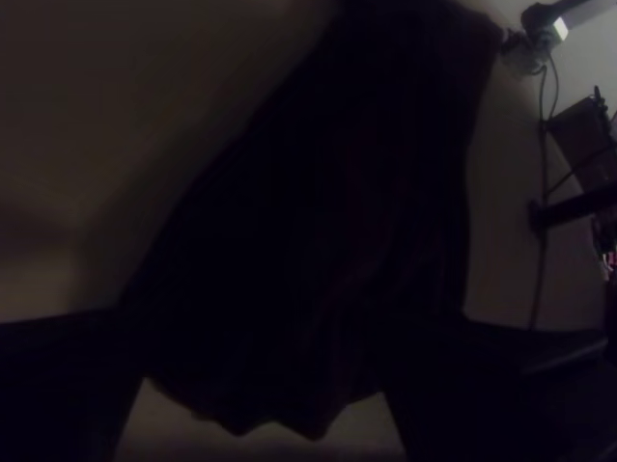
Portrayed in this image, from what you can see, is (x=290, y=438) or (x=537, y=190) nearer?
(x=290, y=438)

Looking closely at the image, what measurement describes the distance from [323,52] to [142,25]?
0.161 meters

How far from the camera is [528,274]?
0.343 metres

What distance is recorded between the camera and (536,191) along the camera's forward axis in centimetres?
40.1

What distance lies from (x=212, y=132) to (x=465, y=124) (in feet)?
0.805

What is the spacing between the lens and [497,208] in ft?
1.114

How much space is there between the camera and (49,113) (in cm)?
17.3

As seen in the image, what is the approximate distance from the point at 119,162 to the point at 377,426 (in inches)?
10.41

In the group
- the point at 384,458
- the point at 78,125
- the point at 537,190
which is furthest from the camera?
the point at 537,190

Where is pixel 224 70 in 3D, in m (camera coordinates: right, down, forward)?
(-0.064, -0.129, 0.239)

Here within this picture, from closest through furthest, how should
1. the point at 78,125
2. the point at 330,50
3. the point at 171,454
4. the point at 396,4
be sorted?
the point at 171,454 < the point at 78,125 < the point at 330,50 < the point at 396,4

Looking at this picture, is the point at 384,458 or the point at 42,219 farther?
the point at 384,458

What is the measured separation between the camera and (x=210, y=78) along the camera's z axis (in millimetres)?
232

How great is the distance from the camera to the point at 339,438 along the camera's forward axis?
0.671 ft

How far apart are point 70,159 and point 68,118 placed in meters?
0.035

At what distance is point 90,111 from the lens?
18.6cm

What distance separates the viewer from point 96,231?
173 millimetres

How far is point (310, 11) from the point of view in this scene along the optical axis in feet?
0.986

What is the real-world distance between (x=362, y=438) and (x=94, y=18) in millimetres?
409

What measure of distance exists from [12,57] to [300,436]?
371 mm

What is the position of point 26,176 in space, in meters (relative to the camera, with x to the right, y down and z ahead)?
(-0.183, -0.037, 0.158)

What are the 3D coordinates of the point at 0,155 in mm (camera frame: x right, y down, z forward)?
(-208, -53, 151)
